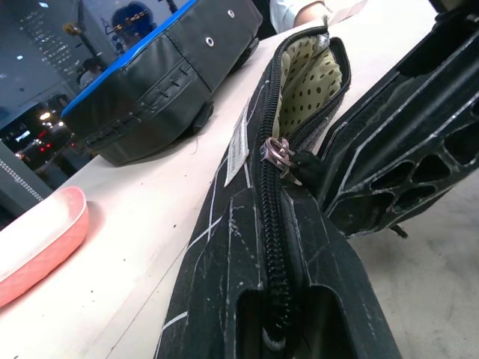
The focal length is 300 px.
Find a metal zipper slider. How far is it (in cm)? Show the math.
Location: (275, 149)
Opposite edges: (265, 142), (292, 164)
Apparent size = sqrt((292 - 265)^2 + (164 - 142)^2) = 35 px
Physical size: about 1.1 cm
Distance = focal length * physical size / apparent size = 300 * 1.1 / 35 = 9.4 cm
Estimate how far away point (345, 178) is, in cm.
8.0
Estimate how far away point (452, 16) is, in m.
0.087
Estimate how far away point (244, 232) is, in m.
0.066
